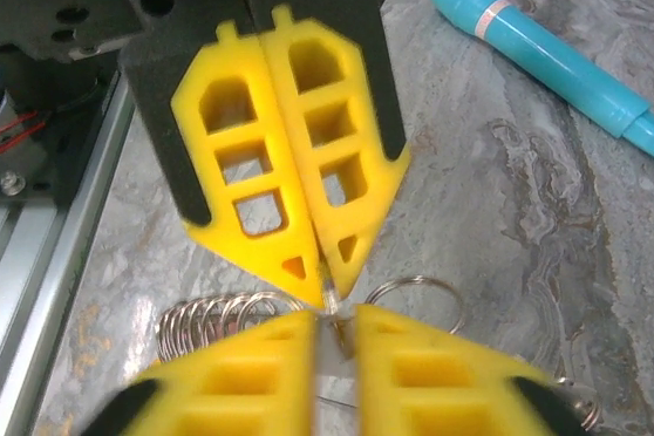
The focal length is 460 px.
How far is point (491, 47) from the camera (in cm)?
40.0
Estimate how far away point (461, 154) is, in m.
0.325
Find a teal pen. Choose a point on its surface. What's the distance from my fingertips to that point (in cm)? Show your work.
Where the fingertips would meet: at (336, 329), depth ≈ 9.3 cm
Teal pen: at (552, 62), depth ≈ 34.6 cm
Ahead = object depth − fingertip depth = 34.6 − 9.3 = 25.3 cm
Right of the fingertips ≈ 16.7 cm
Down from the fingertips ≈ -10.7 cm
Distance = √(ahead² + right² + down²) = √(25.3² + 16.7² + (-10.7)²) = 32.1 cm
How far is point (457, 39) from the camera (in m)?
0.406
